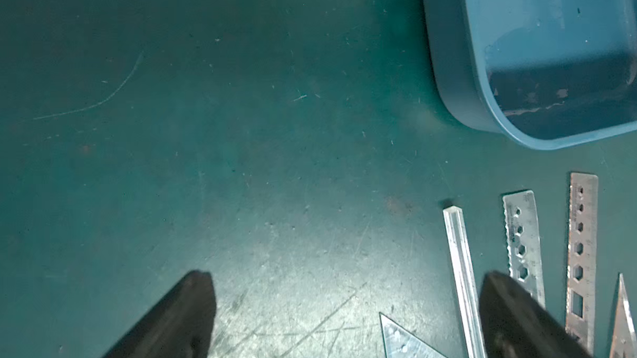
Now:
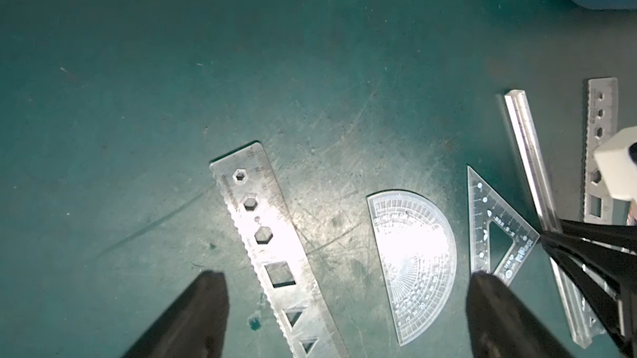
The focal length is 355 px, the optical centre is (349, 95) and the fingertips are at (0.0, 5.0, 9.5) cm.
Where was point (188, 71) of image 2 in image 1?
[35, 287]
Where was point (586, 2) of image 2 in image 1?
[475, 126]
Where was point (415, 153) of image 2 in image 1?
[317, 315]
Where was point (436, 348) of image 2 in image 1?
out of view
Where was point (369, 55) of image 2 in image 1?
[252, 222]
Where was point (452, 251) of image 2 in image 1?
out of view
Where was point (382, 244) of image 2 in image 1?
out of view
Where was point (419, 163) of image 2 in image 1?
[323, 326]
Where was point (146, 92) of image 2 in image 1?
out of view
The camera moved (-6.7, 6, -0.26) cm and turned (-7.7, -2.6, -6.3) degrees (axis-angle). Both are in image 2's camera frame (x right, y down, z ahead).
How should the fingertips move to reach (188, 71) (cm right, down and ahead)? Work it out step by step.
Same point in image 1: (35, 287)
Lens distortion: small
Without the rotation = (35, 287) rotated by (7.7, 2.6, 6.3) degrees = (63, 193)
Shift in x = 63 − 188 = -125 px
Pixels from centre = 63 − 349 = -286 px
Depth = (focal length × move right − pixels from centre × move ahead) ÷ shift = (355 × (-6.7) − (-286) × (-0.26)) ÷ (-125) = (-2378.5 − 74.36) ÷ (-125) = -2452.86 ÷ (-125) = 19.6 cm
Right of the camera = (x − centre x) × depth ÷ focal length = (188 − 349) × 19.6 ÷ 355 = -8.9 cm
Down from the camera = (y − centre y) × depth ÷ focal length = (71 − 95) × 19.6 ÷ 355 = -1.3 cm
From the fingertips = (right, down, depth) − fingertips = (-8.9, -1.3, 19.6) − (0.0, 5.0, 9.5) = (-8.9, -6.3, 10.1) cm
Would the fingertips close on that exact spot? no
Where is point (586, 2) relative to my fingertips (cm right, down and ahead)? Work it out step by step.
Same point in image 1: (475, 126)
Lens distortion: small
Without the rotation = (475, 126) rotated by (7.7, 2.6, 6.3) degrees = (491, 93)
Shift in x = 491 − 586 = -95 px
Pixels from centre = 491 − 349 = 142 px
Depth = (focal length × move right − pixels from centre × move ahead) ÷ shift = (355 × (-6.7) − 142 × (-0.26)) ÷ (-95) = (-2378.5 − (-36.92)) ÷ (-95) = -2341.58 ÷ (-95) = 24.6 cm
Right of the camera ≈ 16.5 cm
Down from the camera ≈ -6.0 cm
From the fingertips = (right, down, depth) − fingertips = (16.5, -6.0, 24.6) − (0.0, 5.0, 9.5) = (16.5, -11.0, 15.1) cm
Would the fingertips close on that exact spot? no
